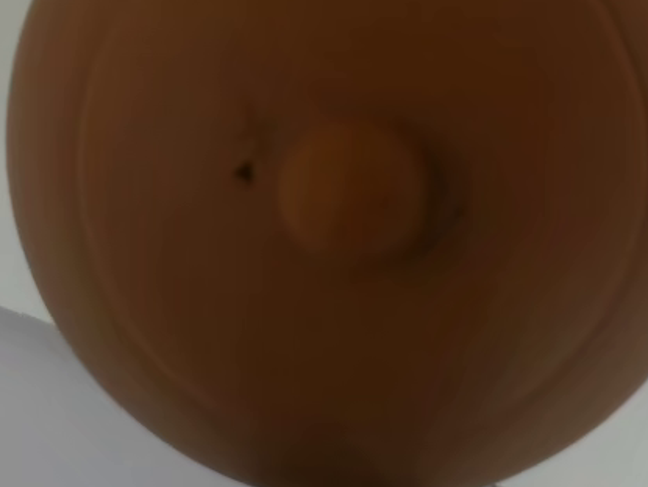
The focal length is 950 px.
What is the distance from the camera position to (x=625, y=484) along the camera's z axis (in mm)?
336

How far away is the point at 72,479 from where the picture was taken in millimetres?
356

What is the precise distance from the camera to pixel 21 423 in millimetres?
353

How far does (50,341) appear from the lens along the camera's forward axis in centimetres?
35.0

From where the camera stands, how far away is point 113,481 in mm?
357

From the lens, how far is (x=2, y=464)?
0.354 meters

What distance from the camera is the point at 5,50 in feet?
0.915

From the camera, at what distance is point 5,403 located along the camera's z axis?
0.352 metres

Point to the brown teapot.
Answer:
[353, 199]
